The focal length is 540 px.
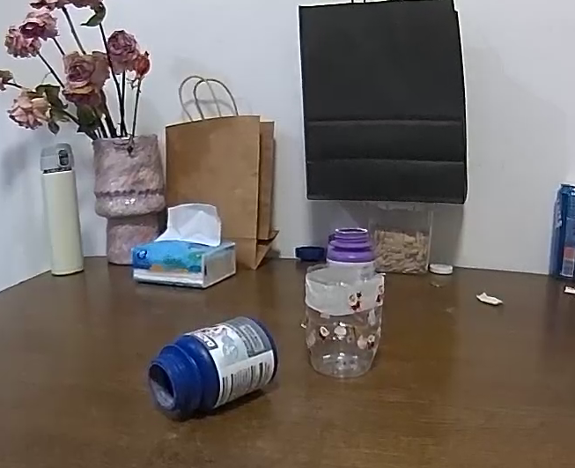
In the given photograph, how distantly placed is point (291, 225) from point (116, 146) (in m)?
0.351

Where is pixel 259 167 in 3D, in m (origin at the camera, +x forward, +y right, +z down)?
(0.925, -0.047, -0.114)

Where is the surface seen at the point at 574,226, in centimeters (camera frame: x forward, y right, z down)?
(85.5, 50.1, -3.5)

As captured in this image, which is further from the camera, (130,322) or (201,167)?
(201,167)

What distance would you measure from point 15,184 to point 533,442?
3.776 ft

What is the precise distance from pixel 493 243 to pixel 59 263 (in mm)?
784

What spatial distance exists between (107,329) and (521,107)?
0.770m

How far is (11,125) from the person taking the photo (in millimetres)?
1107

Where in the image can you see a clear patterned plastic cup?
(343, 321)

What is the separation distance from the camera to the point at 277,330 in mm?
611

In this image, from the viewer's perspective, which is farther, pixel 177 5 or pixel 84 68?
pixel 177 5

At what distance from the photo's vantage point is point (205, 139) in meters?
0.961

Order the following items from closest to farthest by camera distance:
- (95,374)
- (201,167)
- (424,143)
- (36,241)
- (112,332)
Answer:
(95,374)
(112,332)
(424,143)
(201,167)
(36,241)

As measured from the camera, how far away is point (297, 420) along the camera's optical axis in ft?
1.327

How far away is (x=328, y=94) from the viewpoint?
847 mm

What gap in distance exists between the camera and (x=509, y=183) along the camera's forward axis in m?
0.915

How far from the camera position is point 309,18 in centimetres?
83.7

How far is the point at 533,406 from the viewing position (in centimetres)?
41.8
